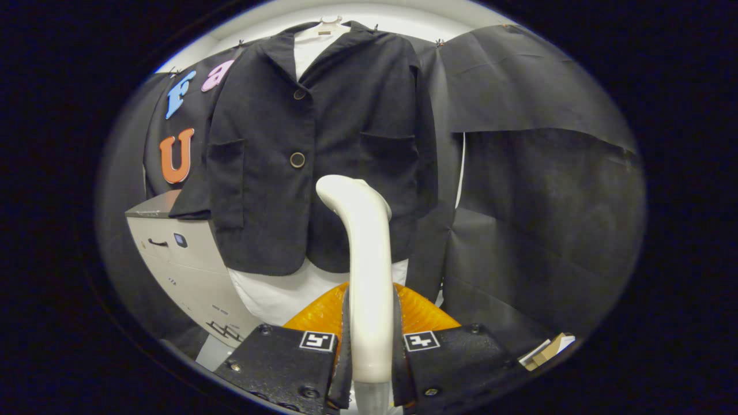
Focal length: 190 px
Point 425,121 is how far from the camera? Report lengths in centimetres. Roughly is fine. 31
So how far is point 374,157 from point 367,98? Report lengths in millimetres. 115
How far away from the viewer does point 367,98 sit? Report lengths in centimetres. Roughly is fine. 24
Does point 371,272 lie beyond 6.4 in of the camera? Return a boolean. False
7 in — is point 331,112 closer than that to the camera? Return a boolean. False
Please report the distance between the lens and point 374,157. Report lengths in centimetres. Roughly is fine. 26
